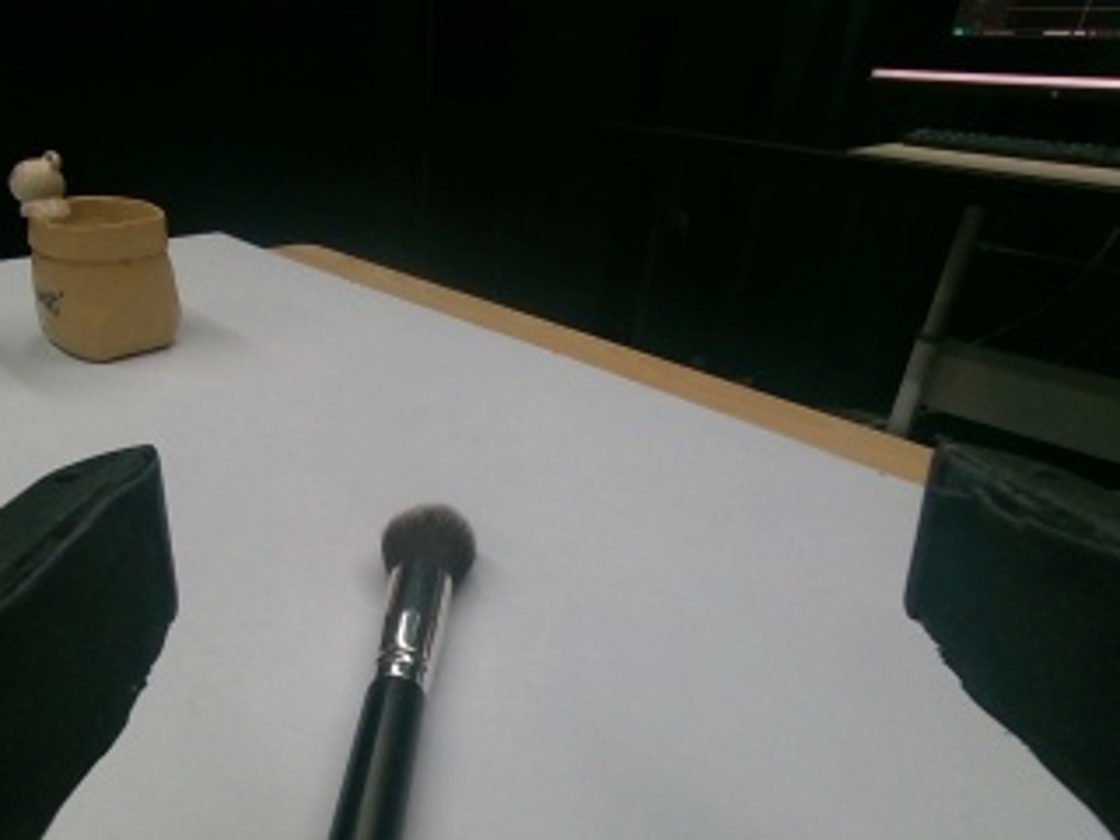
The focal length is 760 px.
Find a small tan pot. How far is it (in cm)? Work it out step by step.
Position in the image: (99, 250)
Edges: (33, 286), (168, 267)
Size in pixels = √((168 - 33)² + (286 - 267)²) = 136 px
Real size ≈ 7.2 cm
Distance = focal length × real size / size in pixels = 760 × 7.2 / 136 = 40.2 cm
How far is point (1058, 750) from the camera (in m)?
0.07
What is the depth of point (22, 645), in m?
0.06
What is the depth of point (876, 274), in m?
1.90
